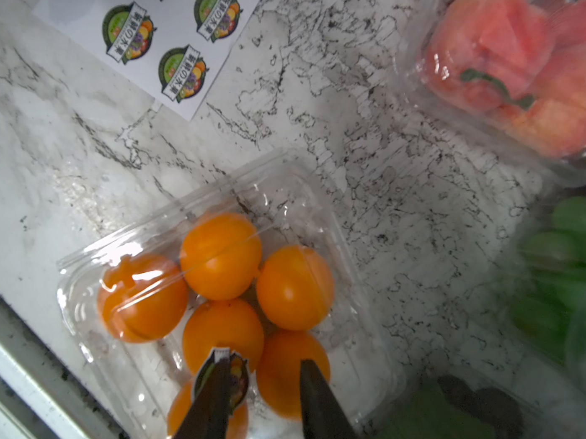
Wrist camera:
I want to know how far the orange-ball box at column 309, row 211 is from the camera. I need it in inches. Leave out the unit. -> 5.6
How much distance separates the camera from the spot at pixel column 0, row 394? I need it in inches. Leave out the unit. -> 4.5
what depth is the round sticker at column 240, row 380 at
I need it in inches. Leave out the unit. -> 3.8
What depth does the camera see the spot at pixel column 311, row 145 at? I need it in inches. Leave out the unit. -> 5.5
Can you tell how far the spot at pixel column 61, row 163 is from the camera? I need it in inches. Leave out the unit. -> 4.5
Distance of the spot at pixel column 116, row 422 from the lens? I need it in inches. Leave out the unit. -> 4.9
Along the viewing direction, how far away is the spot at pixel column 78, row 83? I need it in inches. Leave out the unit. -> 4.5
